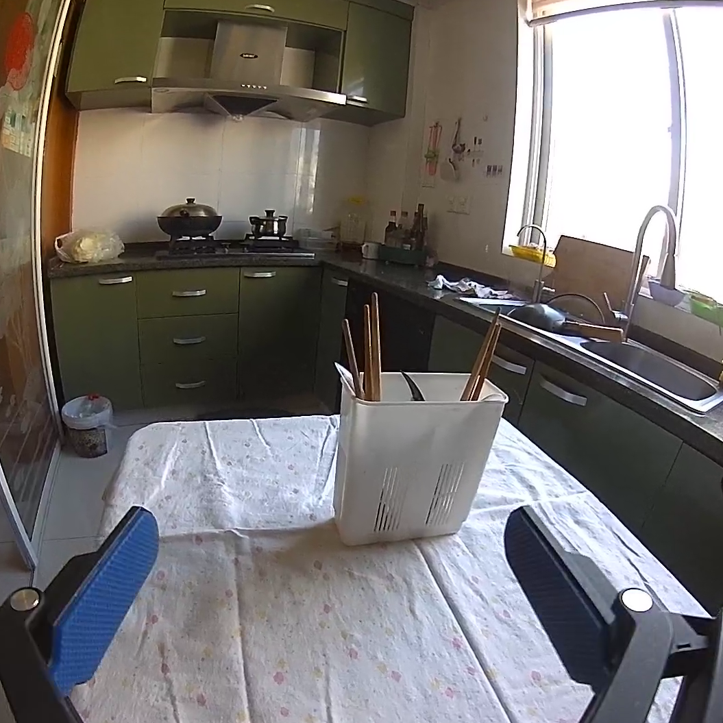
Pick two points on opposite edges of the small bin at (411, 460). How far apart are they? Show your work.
Real span ≈ 16.4 cm
Edges: (418, 537), (423, 373)
Span in pixels = sqrt((423 - 418)^2 + (537 - 373)^2) = 164 px
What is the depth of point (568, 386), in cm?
80.5
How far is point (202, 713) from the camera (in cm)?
21.8
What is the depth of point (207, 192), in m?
2.109
